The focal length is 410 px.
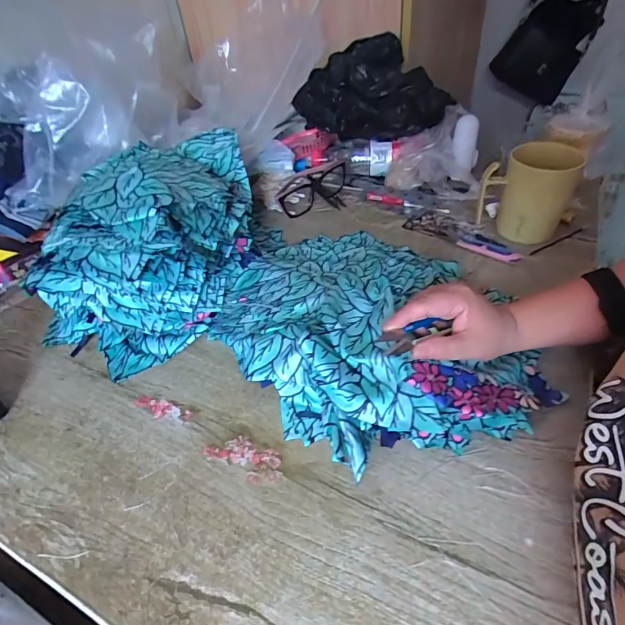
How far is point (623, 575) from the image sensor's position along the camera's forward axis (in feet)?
0.68

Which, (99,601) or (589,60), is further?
(589,60)

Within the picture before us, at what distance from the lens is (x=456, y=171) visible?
0.66 m

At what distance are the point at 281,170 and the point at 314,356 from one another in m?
0.44

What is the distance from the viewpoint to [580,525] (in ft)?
0.83

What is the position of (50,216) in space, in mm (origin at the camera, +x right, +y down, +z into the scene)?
(-360, -132, 564)

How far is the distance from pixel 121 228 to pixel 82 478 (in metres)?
0.24

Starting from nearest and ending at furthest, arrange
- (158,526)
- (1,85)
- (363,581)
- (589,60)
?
(363,581), (158,526), (1,85), (589,60)

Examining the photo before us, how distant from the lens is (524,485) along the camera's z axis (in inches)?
12.99

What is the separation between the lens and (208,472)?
0.36 m

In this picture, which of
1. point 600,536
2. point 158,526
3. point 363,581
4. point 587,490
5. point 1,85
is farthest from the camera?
point 1,85

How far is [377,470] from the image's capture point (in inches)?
13.66

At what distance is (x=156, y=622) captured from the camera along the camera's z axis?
283mm

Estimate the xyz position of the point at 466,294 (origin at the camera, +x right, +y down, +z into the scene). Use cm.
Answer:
(13.5, -1.5, 36.1)

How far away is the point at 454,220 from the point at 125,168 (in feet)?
1.48

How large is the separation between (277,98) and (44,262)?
63.6cm

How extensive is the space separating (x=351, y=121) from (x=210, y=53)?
12.58 inches

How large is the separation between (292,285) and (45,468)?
0.29 m

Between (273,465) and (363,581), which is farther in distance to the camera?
(273,465)

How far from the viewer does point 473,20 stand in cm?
102.1

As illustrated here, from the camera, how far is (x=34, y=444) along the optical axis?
38.8 centimetres

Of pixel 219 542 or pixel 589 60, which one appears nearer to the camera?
pixel 219 542

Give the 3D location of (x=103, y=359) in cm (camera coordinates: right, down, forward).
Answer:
(-23.4, 5.3, 45.9)
